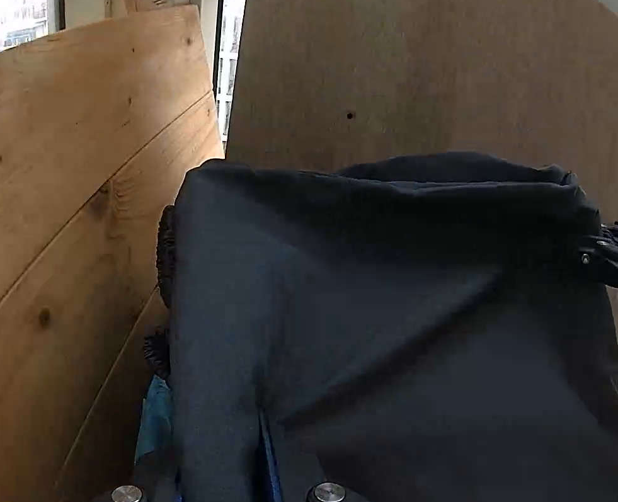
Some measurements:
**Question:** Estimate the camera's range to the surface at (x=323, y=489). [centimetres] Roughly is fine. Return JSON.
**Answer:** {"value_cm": 7}

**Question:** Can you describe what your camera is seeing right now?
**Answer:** A large piece of dark fabric fills the middle of the view, with wooden panels behind it and to the left and a bit of bright window at the top.

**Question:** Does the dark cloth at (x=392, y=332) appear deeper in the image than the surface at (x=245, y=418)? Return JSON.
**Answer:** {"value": true}

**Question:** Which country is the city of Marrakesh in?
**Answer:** Morocco

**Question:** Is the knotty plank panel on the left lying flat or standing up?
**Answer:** Standing up

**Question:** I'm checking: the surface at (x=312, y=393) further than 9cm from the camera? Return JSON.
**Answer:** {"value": true}

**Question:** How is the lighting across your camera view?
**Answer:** It is uneven, with bright daylight at the top left and deep shadow over the lower middle.

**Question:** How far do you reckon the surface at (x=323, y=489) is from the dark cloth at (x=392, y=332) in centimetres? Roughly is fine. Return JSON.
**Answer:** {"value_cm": 8}

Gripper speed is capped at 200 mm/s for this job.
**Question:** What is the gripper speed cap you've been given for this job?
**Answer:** 200 mm/s

